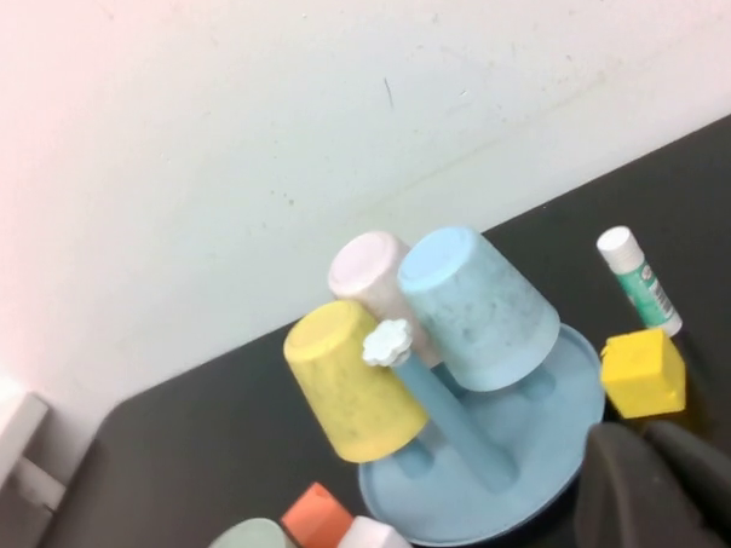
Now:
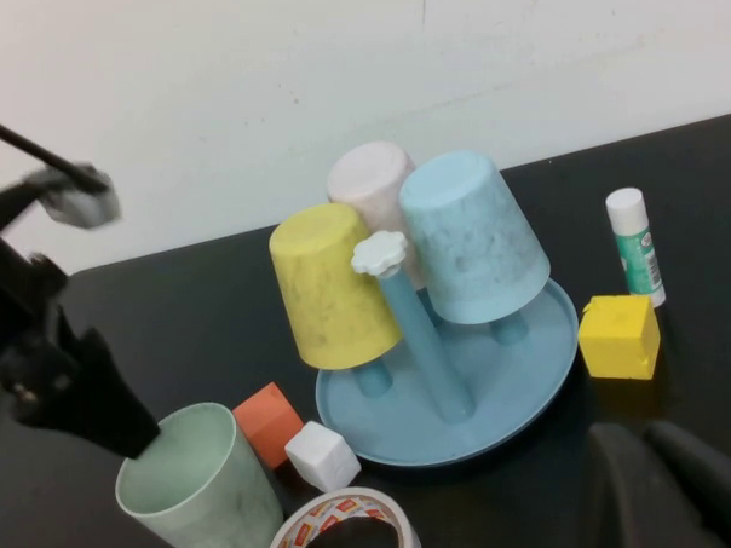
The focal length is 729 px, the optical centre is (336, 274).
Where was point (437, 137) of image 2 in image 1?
[429, 206]
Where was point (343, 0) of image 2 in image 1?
[312, 102]
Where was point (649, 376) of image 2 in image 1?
[681, 407]
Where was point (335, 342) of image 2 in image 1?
[366, 434]
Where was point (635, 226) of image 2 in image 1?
[632, 262]
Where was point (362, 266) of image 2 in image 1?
[373, 359]
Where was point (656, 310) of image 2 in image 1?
[673, 339]
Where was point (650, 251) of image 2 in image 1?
[653, 282]
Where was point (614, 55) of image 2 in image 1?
[578, 97]
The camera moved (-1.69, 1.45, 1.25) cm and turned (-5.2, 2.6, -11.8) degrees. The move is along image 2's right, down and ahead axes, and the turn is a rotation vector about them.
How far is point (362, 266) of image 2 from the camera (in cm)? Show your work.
Same point in image 1: (373, 359)
Lens distortion: small
Without the rotation = (373, 359) rotated by (5.2, -2.6, 11.8) degrees = (329, 295)
Parallax in x = 329 − 362 = -33 px
Pixels from centre = 329 − 336 = -7 px
Depth = (focal length × move right − pixels from centre × move ahead) / parallax = (729 × (-1.69) − (-7) × 1.25) / (-33) = (-1232.01 − (-8.75)) / (-33) = -1223.26 / (-33) = 37.1 cm
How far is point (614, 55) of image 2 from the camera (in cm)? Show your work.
Same point in image 1: (578, 97)
Lens distortion: small
Without the rotation = (578, 97) rotated by (5.2, -2.6, 11.8) degrees = (585, 80)
Parallax in x = 585 − 614 = -29 px
Pixels from centre = 585 − 336 = 249 px
Depth = (focal length × move right − pixels from centre × move ahead) / parallax = (729 × (-1.69) − 249 × 1.25) / (-29) = (-1232.01 − 311.25) / (-29) = -1543.26 / (-29) = 53.2 cm
